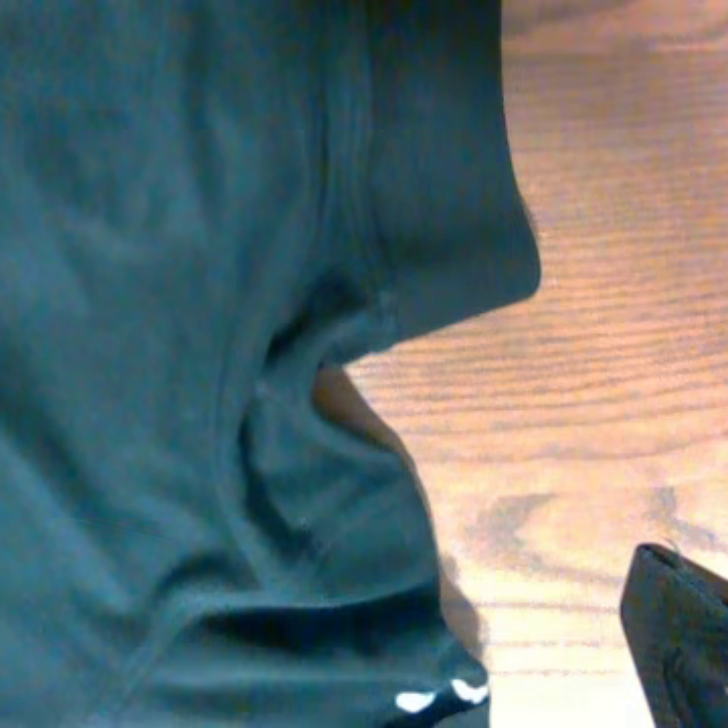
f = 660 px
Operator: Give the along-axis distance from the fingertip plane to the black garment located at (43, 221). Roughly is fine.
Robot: 17 centimetres
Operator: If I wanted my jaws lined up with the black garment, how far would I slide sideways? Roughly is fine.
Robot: left by 9 centimetres
